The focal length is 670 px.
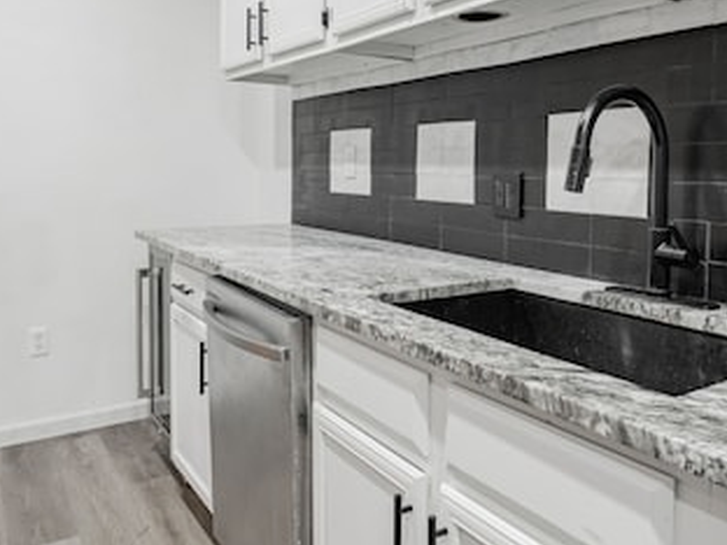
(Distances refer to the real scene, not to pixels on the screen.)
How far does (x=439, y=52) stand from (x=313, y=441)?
4.08ft

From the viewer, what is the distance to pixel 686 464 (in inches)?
25.6

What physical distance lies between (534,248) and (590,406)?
1.07m

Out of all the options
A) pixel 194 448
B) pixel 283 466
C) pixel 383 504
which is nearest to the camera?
pixel 383 504

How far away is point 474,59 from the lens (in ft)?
6.43

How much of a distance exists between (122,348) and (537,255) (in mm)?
2219

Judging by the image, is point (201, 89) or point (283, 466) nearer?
point (283, 466)

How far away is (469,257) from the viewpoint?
2.04m

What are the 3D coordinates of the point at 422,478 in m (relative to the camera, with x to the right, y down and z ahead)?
(0.11, 0.34, 1.18)

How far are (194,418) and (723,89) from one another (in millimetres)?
1876

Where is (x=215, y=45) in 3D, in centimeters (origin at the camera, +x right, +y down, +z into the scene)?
(-71, -113, 332)

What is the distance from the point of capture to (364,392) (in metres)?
1.33

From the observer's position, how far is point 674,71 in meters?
1.36

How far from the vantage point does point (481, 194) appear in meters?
1.98

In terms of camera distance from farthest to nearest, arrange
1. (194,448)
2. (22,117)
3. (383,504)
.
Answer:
(22,117) → (194,448) → (383,504)

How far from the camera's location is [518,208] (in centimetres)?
182

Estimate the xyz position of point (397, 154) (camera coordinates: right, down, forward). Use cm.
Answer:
(13, -43, 239)

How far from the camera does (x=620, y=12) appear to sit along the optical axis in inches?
57.3

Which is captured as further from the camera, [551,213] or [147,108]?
[147,108]

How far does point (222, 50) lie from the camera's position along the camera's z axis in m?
2.82

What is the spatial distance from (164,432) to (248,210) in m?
1.16

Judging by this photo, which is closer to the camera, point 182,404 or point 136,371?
point 182,404

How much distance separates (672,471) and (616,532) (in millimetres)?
126
